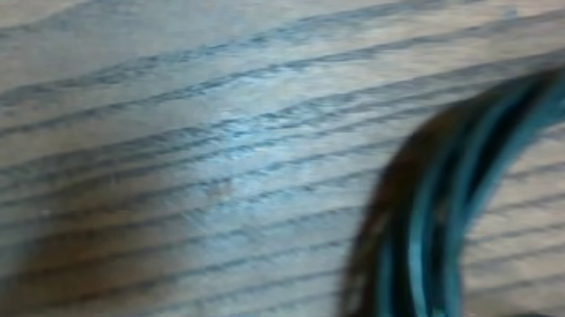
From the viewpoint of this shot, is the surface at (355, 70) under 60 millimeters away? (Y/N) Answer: N
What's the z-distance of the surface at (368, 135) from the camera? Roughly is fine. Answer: 143 millimeters
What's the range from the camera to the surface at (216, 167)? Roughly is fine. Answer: 132 millimeters
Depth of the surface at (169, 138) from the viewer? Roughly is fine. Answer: 130 millimeters
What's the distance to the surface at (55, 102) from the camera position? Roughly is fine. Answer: 123 millimeters
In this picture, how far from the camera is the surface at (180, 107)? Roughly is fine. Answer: 131 millimeters
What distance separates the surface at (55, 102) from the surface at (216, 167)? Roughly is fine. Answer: 43 millimeters
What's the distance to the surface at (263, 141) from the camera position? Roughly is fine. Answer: 136 millimeters
